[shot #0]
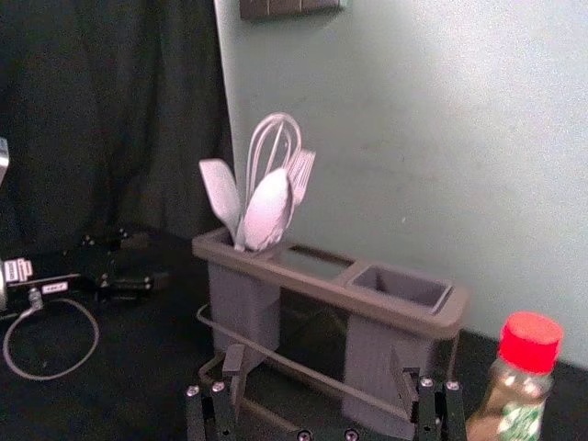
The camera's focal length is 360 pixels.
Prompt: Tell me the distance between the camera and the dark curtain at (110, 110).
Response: 797 mm.

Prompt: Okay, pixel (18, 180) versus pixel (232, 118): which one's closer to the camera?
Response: Pixel (18, 180).

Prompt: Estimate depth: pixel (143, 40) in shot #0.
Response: 814 mm.

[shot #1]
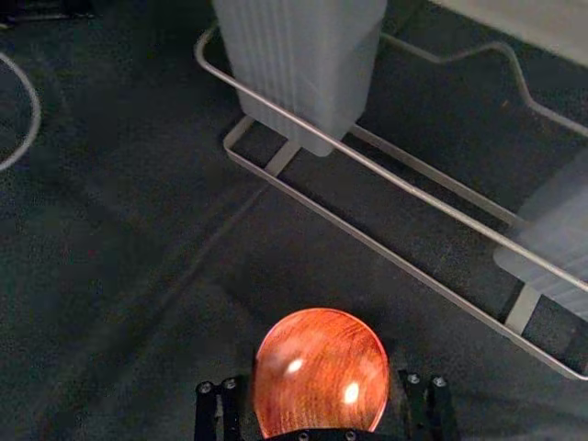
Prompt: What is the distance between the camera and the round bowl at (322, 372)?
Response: 180 mm.

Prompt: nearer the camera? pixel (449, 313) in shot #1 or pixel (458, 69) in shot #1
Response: Pixel (449, 313) in shot #1.

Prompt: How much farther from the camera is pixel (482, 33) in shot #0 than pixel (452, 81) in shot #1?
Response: 367 mm.

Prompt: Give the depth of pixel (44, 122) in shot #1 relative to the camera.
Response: 256 mm.

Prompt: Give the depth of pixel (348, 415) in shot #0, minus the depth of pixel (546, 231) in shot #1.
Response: 164 mm.

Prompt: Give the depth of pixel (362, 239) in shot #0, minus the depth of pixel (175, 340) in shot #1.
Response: 674 mm.

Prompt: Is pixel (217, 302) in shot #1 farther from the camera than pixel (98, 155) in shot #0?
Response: Nope.

